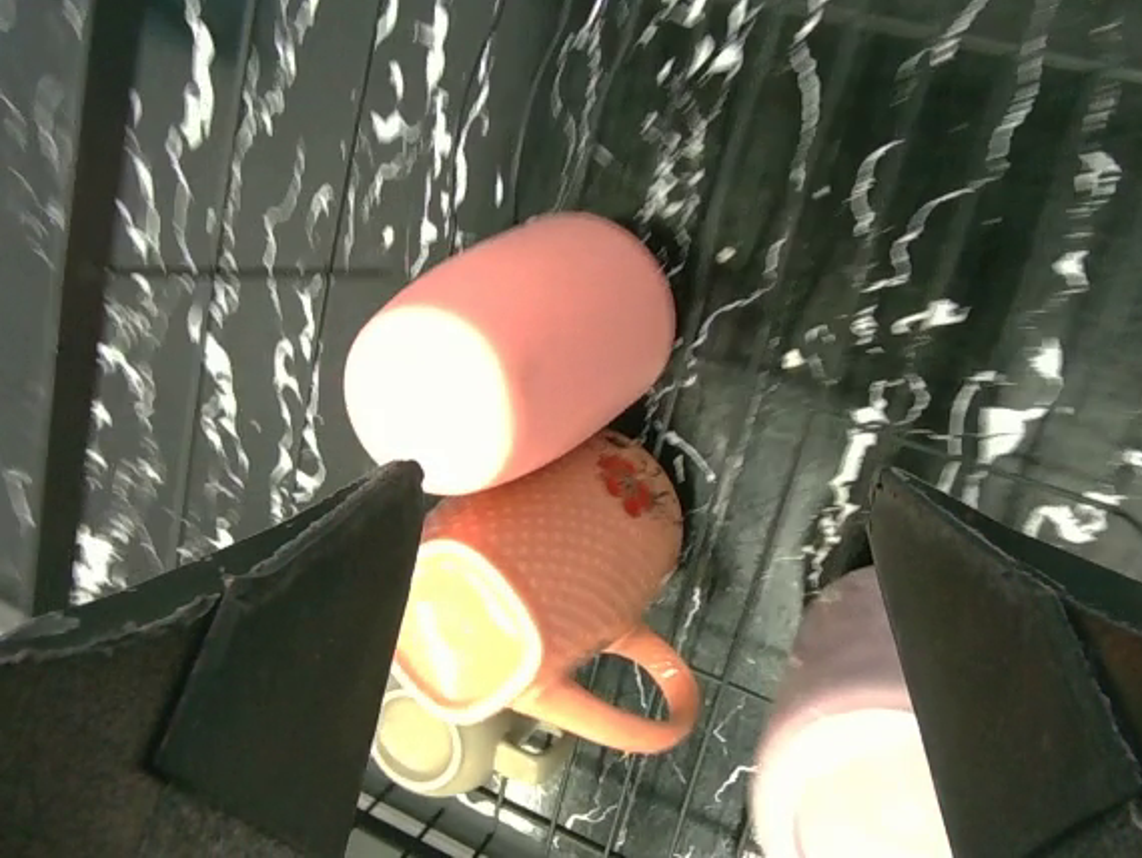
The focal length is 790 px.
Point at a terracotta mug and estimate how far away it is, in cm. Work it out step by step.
Location: (535, 335)
Endpoints: (456, 257), (564, 452)
Size in pixels = sqrt((564 - 456)^2 + (452 - 257)^2) = 223 px
Physical size ≈ 6.2 cm
Distance = focal length * physical size / size in pixels = 790 * 6.2 / 223 = 22.0 cm
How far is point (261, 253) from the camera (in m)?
0.375
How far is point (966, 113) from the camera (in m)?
0.275
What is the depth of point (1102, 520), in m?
0.279
